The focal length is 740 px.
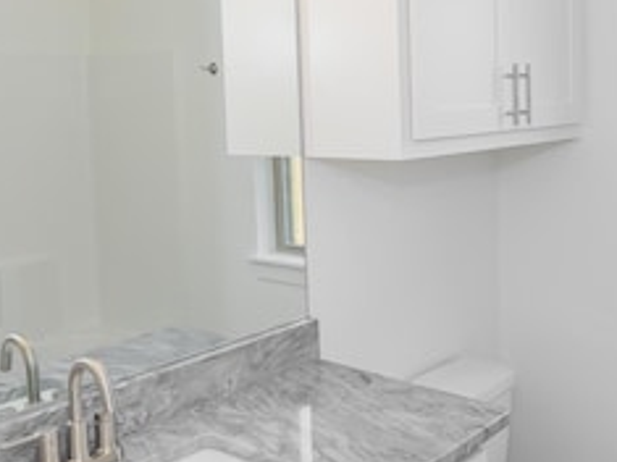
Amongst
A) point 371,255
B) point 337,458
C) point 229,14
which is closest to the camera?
point 337,458

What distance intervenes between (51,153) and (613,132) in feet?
4.82

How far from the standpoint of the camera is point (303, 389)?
1.75m

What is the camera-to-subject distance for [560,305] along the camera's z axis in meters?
2.25

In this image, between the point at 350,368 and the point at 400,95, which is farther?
the point at 350,368

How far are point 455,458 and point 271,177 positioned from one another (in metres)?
0.75

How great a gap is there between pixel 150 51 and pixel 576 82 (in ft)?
3.89

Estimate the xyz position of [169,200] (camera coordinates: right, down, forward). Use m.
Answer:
(-0.28, -0.07, 1.68)

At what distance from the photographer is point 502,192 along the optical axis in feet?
7.72

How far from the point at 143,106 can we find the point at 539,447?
1.63m

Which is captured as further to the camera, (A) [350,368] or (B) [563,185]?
(B) [563,185]

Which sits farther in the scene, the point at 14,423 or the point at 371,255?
the point at 371,255

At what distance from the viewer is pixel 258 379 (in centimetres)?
179

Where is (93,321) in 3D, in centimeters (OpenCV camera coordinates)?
(-40, 16, 159)

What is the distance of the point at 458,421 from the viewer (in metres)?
1.52

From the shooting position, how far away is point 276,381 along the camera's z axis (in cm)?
181

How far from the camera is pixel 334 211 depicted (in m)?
1.89

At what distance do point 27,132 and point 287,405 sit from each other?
757 millimetres

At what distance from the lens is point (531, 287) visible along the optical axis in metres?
2.33

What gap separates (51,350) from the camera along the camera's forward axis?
5.06 ft

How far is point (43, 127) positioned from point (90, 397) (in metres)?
0.52

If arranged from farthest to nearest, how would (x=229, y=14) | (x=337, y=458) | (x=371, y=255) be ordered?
(x=371, y=255)
(x=229, y=14)
(x=337, y=458)

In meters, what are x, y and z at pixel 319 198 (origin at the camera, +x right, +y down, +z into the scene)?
(0.04, -0.09, 1.84)
